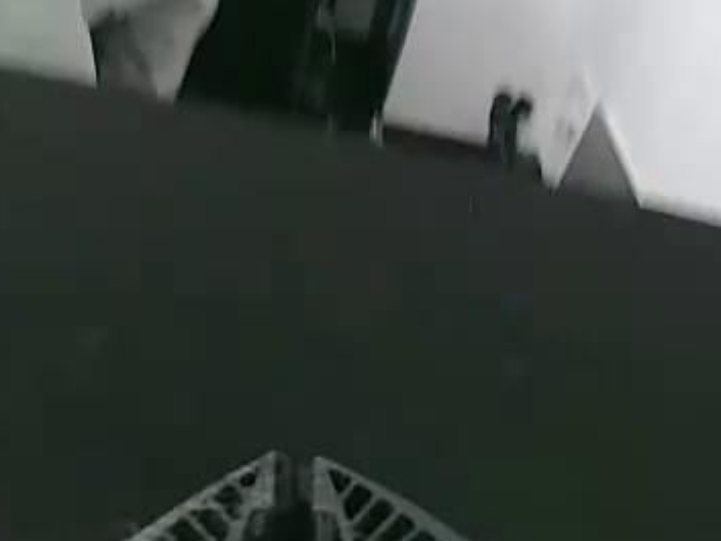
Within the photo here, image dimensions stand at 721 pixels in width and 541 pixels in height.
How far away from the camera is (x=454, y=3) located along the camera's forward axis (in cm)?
141.8

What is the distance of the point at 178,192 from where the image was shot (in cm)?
38.7

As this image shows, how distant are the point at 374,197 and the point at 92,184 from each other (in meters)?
0.118

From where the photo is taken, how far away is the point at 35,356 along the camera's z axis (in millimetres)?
309

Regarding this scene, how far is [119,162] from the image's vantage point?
39.7 cm

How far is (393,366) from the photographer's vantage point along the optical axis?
334 millimetres

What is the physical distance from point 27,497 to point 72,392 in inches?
1.62

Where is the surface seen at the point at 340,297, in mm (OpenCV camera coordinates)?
(-8, 10, 356)

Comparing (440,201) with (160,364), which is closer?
(160,364)

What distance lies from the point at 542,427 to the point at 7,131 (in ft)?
0.829

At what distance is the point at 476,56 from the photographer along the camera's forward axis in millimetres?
1465

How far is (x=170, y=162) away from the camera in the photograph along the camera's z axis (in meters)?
0.403

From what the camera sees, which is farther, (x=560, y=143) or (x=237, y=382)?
(x=560, y=143)

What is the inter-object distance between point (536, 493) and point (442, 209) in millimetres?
153

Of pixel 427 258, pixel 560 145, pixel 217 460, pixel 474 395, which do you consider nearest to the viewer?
pixel 217 460

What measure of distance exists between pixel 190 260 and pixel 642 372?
0.181m

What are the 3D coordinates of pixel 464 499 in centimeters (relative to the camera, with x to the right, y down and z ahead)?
(3.4, 7.4, 29.5)

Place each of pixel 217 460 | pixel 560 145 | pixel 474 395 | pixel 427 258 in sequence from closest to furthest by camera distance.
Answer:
1. pixel 217 460
2. pixel 474 395
3. pixel 427 258
4. pixel 560 145

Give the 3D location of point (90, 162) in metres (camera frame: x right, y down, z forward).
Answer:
(-0.113, -0.045, 0.394)

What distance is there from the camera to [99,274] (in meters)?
0.343

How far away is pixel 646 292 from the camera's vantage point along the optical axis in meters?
0.397

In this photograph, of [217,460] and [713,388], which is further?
[713,388]

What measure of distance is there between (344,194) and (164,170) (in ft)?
0.253
